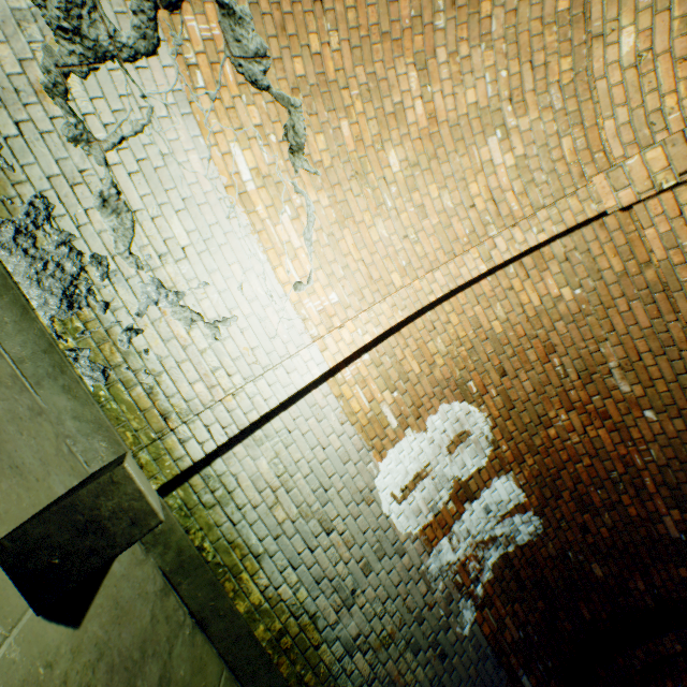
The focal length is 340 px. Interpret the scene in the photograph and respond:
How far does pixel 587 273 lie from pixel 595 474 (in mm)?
2334

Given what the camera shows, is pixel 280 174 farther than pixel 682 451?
No

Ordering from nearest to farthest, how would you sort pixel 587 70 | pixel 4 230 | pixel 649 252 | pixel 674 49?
pixel 4 230
pixel 674 49
pixel 587 70
pixel 649 252

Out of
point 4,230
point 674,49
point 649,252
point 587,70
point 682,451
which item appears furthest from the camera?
point 682,451

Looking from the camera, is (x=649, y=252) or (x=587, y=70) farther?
(x=649, y=252)

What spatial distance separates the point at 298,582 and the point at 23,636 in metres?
1.93

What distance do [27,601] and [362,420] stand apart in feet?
8.11

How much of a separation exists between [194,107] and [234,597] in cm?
374

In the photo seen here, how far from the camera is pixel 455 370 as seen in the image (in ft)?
12.5

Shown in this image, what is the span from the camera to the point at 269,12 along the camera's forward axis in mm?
2803

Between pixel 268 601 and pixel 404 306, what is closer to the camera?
pixel 268 601

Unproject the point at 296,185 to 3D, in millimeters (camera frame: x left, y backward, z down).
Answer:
(439, -3229, -1488)

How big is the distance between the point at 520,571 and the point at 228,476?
3.57 meters

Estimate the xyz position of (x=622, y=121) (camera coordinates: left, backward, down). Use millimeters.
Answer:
(-2244, -2768, -1786)

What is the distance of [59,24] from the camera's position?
6.93ft

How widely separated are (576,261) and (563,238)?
0.27 meters

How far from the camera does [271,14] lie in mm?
2811

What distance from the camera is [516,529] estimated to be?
13.1ft

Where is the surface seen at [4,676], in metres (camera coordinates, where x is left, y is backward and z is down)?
(1.12, -1.13, 1.10)

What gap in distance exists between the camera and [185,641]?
2.10 metres

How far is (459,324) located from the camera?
3793 millimetres

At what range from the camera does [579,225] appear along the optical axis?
10.9 feet

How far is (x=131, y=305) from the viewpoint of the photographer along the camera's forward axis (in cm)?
249
